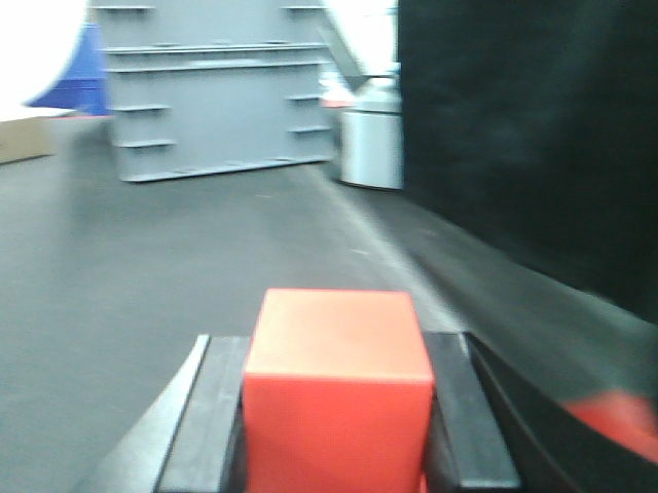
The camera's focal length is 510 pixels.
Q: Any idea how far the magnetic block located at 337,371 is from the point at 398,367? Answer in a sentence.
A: As the crow flies, the magnetic block located at 337,371 to the point at 398,367 is 11 mm.
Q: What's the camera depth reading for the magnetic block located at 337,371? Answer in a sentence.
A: The magnetic block located at 337,371 has a depth from the camera of 90 mm.
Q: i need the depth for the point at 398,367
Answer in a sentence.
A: In camera coordinates, the point at 398,367 has a depth of 93 mm.
